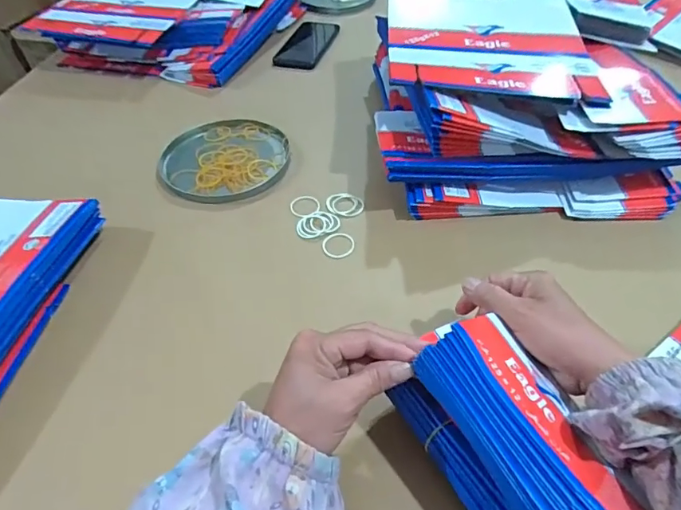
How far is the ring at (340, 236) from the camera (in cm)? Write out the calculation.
Edge pixels: (321, 246), (355, 246)
Physical span across the line of sight: about 3.7 cm
Apparent span = 355 - 321 = 34 px
Focal length: about 480 px
Distance from the camera = focal length * physical span / apparent span = 480 * 3.7 / 34 = 52.2 cm
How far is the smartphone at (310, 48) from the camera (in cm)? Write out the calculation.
Edge pixels: (273, 65), (339, 26)
Physical span across the line of sight: about 13.5 cm
Apparent span = sqrt((339 - 273)^2 + (65 - 26)^2) = 77 px
Distance from the camera = focal length * physical span / apparent span = 480 * 13.5 / 77 = 84.2 cm
